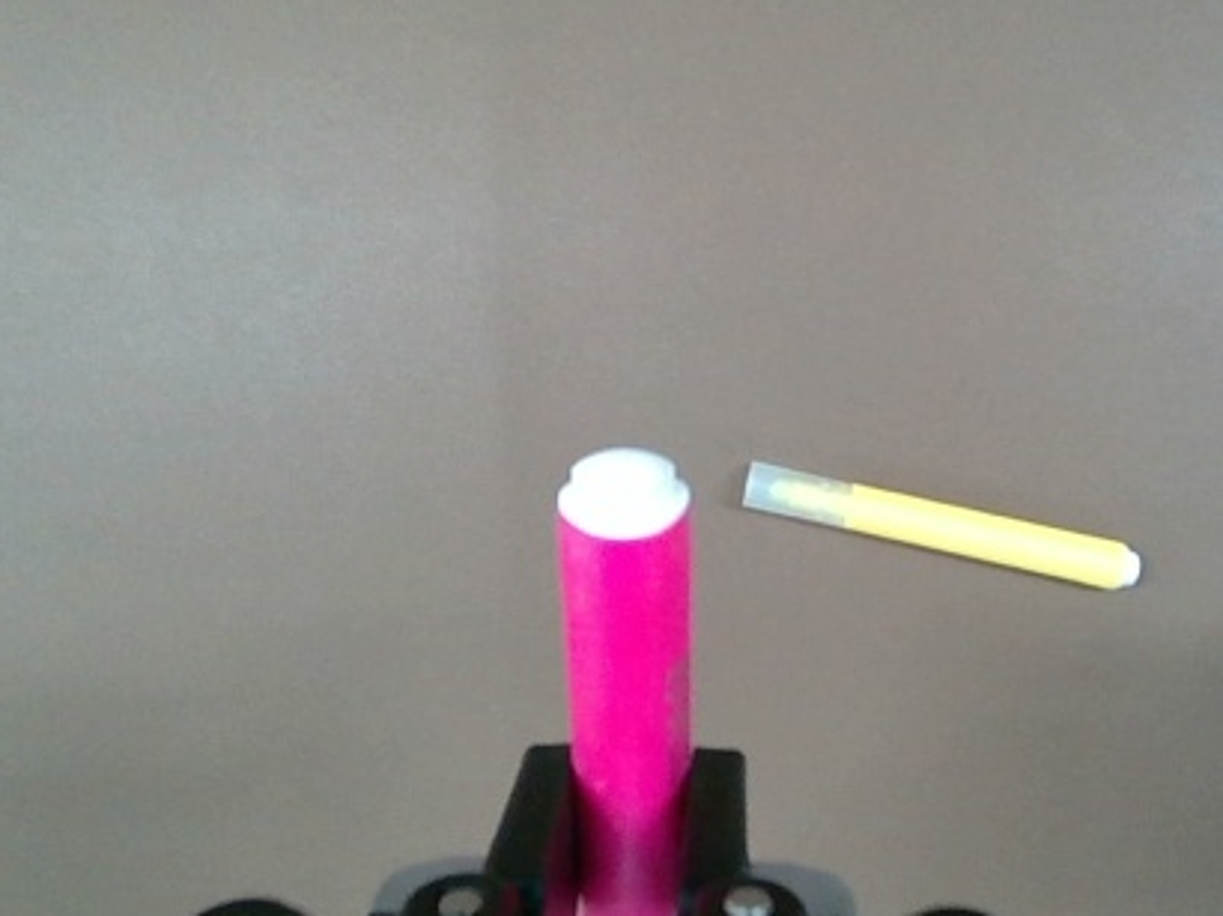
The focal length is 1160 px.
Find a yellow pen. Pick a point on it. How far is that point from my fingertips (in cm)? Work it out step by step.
Where the fingertips would meet: pixel (641, 822), depth ≈ 16.4 cm
Yellow pen: pixel (991, 538), depth ≈ 37.7 cm
Ahead = object depth - fingertip depth = 37.7 - 16.4 = 21.3 cm
Right of the fingertips ≈ 10.0 cm
Down from the fingertips ≈ -1.5 cm
Total distance = √(ahead² + right² + down²) = √(21.3² + 10.0² + (-1.5)²) = 23.6 cm
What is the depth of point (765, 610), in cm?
38.8
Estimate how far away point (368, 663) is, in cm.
39.6
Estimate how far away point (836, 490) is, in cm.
38.4
